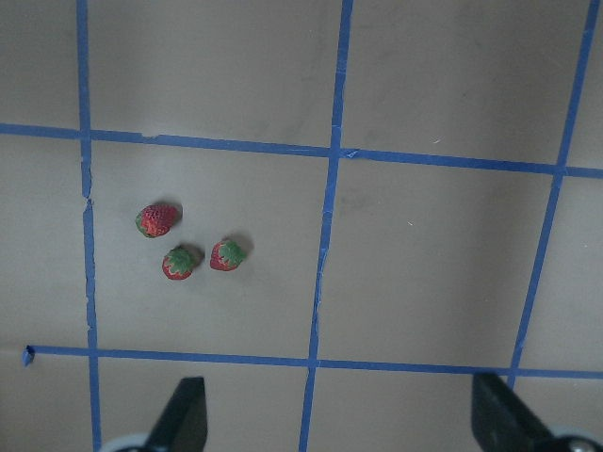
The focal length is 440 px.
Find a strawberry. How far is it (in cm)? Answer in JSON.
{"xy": [227, 253], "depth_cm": 42.9}
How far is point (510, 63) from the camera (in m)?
0.420
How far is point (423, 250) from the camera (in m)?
0.465
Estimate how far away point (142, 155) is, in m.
0.428
